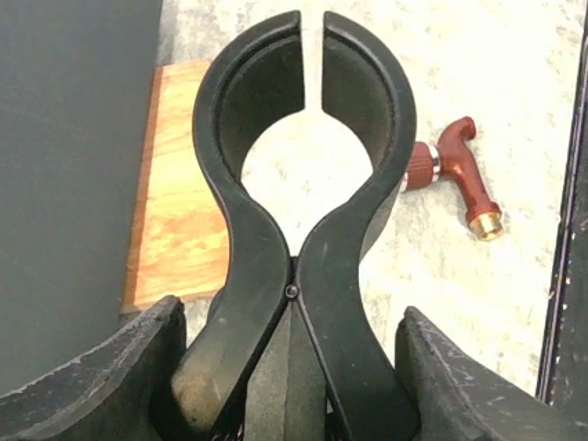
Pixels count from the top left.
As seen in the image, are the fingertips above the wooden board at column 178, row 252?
No

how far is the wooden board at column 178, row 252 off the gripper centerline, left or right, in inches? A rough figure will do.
Left: 4 inches

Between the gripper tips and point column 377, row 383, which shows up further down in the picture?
Point column 377, row 383

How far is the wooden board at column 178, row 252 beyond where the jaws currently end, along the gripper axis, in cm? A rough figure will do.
Roughly 20 centimeters

